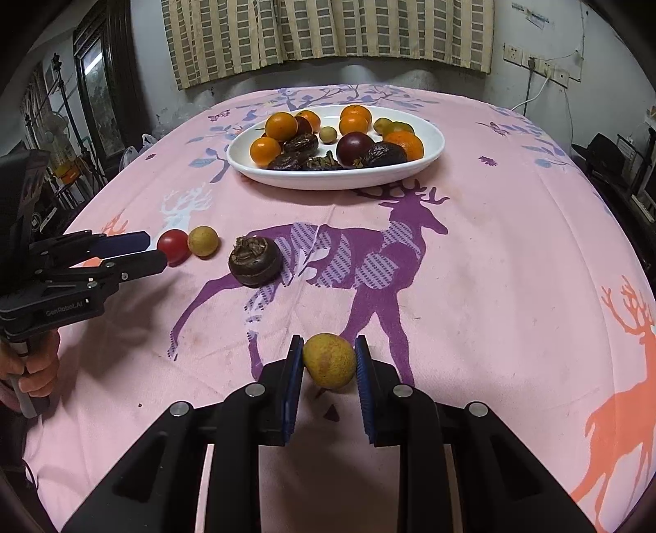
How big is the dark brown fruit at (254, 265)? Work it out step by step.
True size ≈ 3.6 cm
Edges: (254, 288), (256, 236)
Size in the image = sqrt((256 - 254)^2 + (288 - 236)^2) = 52 px
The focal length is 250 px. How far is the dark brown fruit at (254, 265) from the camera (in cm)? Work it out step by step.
Depth = focal length * true size / size in the image = 250 * 3.6 / 52 = 17.3 cm
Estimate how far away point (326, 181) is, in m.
0.191
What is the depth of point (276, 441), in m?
0.064
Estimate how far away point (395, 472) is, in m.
0.091
